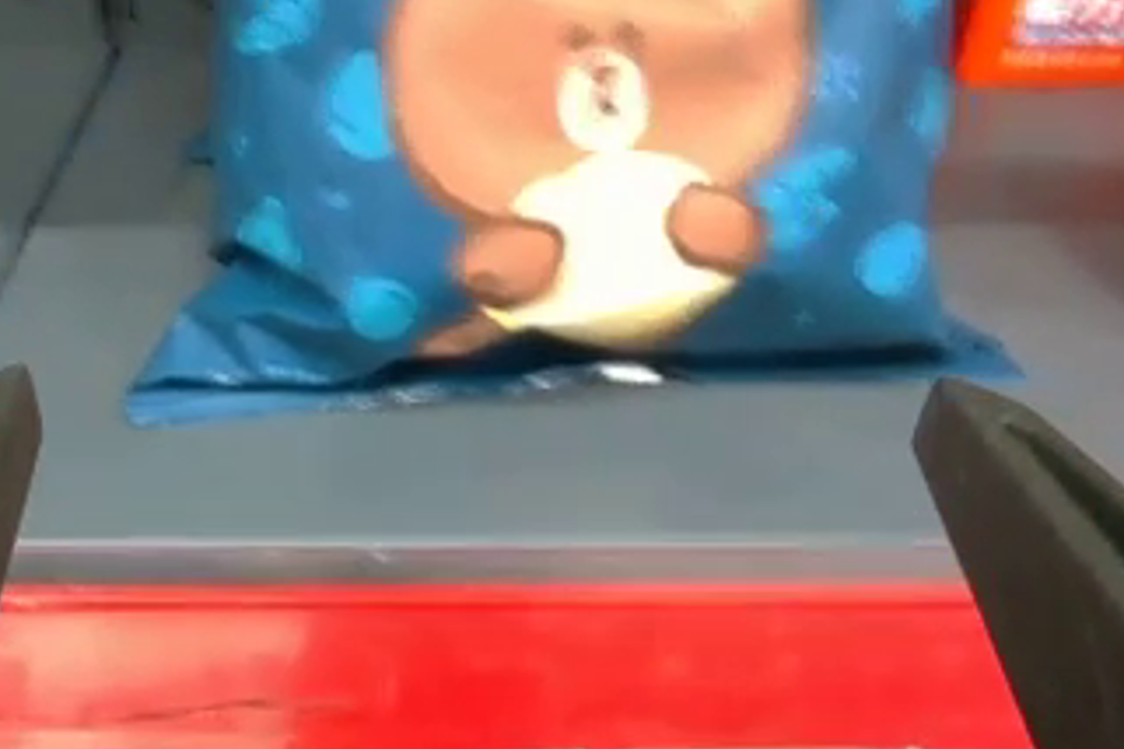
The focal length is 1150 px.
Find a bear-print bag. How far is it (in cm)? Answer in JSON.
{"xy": [586, 89], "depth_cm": 24.0}
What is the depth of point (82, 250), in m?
0.336
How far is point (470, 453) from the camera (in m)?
0.265
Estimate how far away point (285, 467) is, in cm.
26.1
